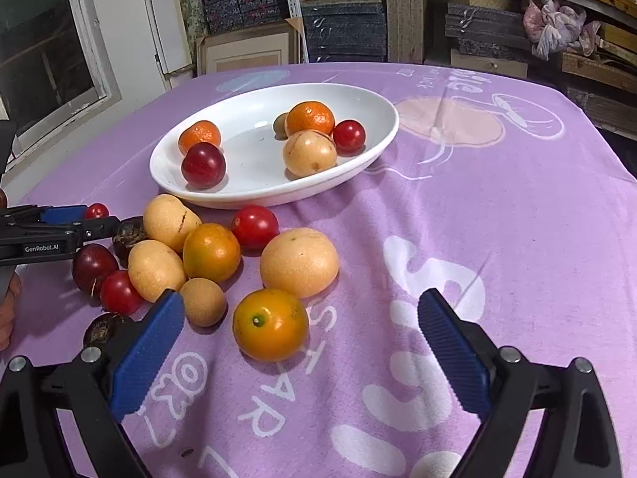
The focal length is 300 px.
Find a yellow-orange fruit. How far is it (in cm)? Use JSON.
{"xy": [270, 324], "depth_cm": 12.8}
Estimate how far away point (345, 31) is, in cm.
119.2
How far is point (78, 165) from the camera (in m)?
0.43
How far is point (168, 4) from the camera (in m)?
1.24
